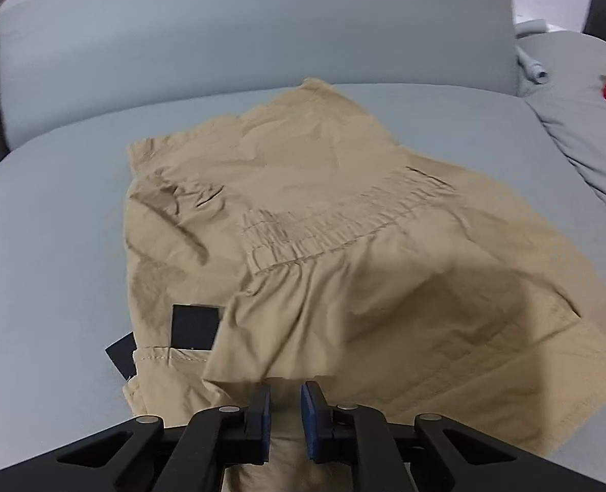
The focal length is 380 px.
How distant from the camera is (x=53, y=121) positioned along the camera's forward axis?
1.540ft

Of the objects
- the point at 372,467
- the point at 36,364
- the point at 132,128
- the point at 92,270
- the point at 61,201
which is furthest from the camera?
the point at 132,128

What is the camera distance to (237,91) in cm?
50.7

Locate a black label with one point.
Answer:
[194,326]

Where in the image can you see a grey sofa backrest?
(254,35)

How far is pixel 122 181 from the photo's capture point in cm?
34.0

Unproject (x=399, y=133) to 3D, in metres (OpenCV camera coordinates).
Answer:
(0.106, -0.126, 0.395)

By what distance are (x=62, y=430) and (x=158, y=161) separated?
258mm

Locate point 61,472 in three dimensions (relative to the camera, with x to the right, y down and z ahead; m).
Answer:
(-0.049, 0.044, 0.053)

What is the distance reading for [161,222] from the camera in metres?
0.249

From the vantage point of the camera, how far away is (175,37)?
17.85 inches

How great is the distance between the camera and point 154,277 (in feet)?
0.701

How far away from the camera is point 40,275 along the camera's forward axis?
0.257 meters

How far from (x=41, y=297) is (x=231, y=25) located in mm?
426

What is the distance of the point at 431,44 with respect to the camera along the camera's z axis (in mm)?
504

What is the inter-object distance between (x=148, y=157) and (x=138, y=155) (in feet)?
0.041

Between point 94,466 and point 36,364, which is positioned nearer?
point 94,466

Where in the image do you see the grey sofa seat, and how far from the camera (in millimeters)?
(24, 300), 239 millimeters

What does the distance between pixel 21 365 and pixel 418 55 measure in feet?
2.025

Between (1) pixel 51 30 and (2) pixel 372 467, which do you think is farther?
(1) pixel 51 30
